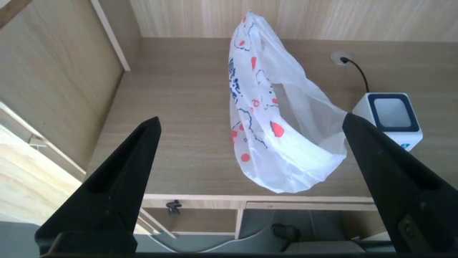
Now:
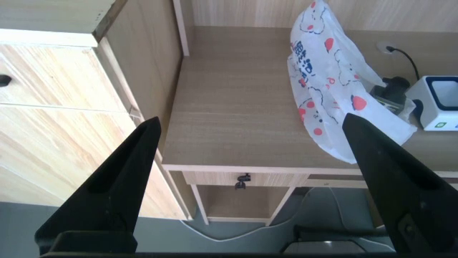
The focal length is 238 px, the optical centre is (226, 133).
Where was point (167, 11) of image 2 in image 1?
[92, 28]
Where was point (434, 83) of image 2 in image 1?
[376, 101]
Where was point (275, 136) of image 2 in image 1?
[205, 160]
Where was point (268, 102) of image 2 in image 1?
[204, 122]
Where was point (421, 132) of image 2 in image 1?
hidden
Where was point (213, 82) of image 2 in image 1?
[150, 100]
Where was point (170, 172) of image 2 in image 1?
hidden
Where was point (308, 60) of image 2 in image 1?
[236, 80]
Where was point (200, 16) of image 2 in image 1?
[145, 28]
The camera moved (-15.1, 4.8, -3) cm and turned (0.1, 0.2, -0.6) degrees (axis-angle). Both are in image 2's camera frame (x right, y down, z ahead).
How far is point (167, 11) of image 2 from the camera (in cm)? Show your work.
Same point in image 1: (92, 28)
Lens distortion: small
With the camera's turn undone = (92, 28) rotated by (-0.1, -0.2, 0.6) degrees = (92, 27)
Parallax in x = 92 - 167 = -75 px
Pixels from centre = 92 - 226 = -134 px
Depth = (focal length * move right - pixels from centre * move ahead) / parallax = (238 * (-15.1) - (-134) * (-3)) / (-75) = (-3593.8 - 402) / (-75) = -3995.8 / (-75) = 53.3 cm
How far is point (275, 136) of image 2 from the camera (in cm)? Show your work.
Same point in image 1: (205, 160)
Lens distortion: small
With the camera's turn undone = (205, 160) rotated by (-0.1, -0.2, 0.6) degrees = (204, 160)
Parallax in x = 204 - 275 = -71 px
Pixels from centre = 204 - 226 = -22 px
Depth = (focal length * move right - pixels from centre * move ahead) / parallax = (238 * (-15.1) - (-22) * (-3)) / (-71) = (-3593.8 - 66) / (-71) = -3659.8 / (-71) = 51.5 cm
